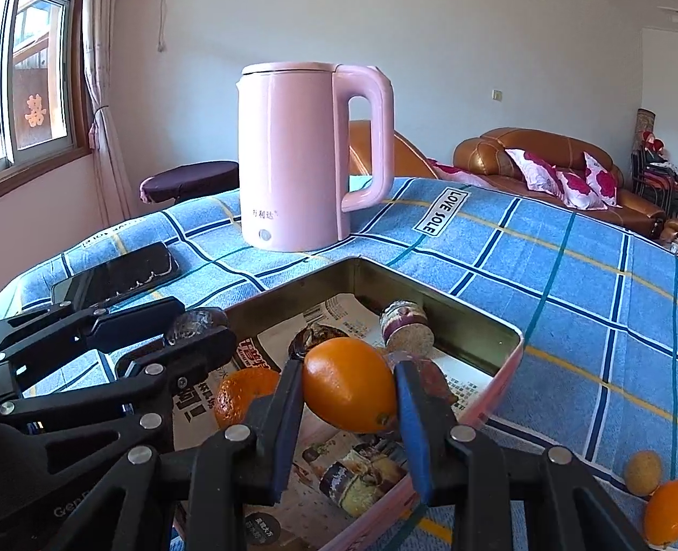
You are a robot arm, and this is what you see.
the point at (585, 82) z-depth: 220.1 cm.
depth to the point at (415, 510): 12.9 cm.
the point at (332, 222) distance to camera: 38.5 cm.
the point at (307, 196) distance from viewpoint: 35.7 cm.
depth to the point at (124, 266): 32.1 cm.
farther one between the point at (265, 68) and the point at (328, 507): The point at (265, 68).
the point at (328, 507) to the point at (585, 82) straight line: 383.0 cm.
